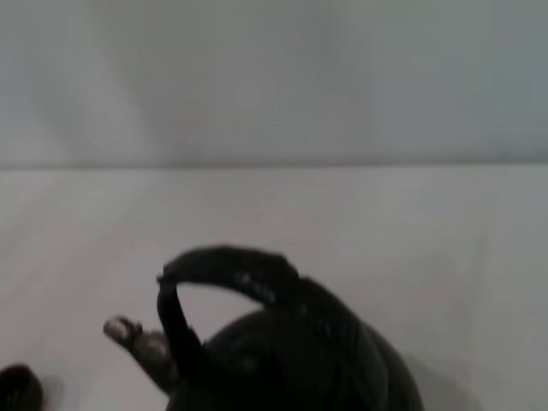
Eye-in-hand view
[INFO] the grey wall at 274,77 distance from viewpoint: 504 millimetres.
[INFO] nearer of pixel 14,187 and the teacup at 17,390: The teacup at 17,390.
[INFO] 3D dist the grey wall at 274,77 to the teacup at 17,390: 344 millimetres.
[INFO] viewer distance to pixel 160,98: 587 millimetres.
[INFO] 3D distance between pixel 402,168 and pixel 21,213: 496 millimetres.
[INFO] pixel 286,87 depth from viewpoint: 506 millimetres.
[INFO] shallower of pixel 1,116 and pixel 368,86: Pixel 368,86.
